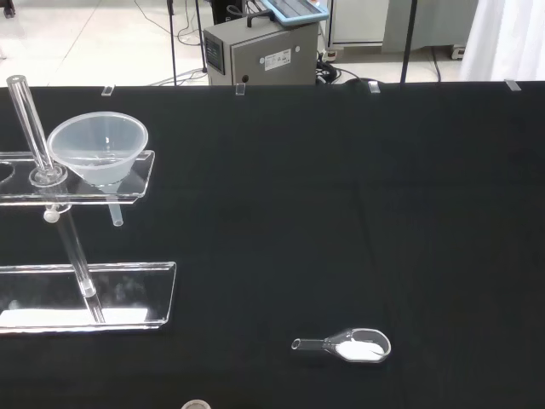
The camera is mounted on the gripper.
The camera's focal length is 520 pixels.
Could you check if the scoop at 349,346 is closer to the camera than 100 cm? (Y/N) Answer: Y
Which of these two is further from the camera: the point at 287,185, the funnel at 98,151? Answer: The point at 287,185
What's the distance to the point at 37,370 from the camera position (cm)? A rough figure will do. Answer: 56 cm
